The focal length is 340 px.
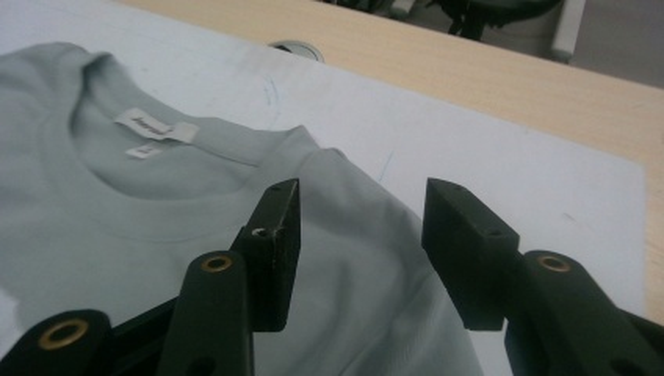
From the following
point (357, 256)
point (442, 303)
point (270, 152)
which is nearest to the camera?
point (442, 303)

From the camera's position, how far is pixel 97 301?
0.150 metres

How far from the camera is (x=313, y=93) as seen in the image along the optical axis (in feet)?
0.699

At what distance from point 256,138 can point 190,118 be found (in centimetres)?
4.5

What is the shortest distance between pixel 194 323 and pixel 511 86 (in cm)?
24.7

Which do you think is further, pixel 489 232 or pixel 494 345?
pixel 494 345

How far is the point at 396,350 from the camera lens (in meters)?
0.111

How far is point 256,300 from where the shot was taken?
74mm

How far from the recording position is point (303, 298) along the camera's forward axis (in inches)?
5.20

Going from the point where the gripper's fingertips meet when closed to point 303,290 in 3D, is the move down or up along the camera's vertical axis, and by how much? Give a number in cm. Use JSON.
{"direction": "down", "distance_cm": 3.5}

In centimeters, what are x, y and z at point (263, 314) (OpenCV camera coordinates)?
(-1.5, 2.8, 7.5)

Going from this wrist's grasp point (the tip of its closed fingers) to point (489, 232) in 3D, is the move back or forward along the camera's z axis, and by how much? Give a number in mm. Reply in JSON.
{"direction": "back", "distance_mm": 38}

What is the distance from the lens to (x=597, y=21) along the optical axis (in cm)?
124.8

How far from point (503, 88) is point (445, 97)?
1.70 inches

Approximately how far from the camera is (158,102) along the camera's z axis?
0.699 feet

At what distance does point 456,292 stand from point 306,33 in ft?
0.771

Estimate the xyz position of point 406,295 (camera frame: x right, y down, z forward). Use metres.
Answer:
(0.029, 0.042, 0.131)

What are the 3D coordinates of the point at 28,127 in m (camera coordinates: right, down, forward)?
(-0.184, -0.036, 0.206)

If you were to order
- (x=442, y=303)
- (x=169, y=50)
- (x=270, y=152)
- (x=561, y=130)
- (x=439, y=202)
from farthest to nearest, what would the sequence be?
(x=169, y=50) → (x=561, y=130) → (x=270, y=152) → (x=442, y=303) → (x=439, y=202)

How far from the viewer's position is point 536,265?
6.6cm

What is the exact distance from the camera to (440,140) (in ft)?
0.631

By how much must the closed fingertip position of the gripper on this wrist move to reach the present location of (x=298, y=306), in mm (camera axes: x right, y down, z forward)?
(-22, 39, 18)

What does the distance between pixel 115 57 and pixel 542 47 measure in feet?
4.466

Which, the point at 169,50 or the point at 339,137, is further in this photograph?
the point at 169,50

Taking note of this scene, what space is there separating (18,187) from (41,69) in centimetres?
9.1

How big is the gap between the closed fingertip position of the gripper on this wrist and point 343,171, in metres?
0.057

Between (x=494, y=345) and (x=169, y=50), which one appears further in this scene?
(x=169, y=50)
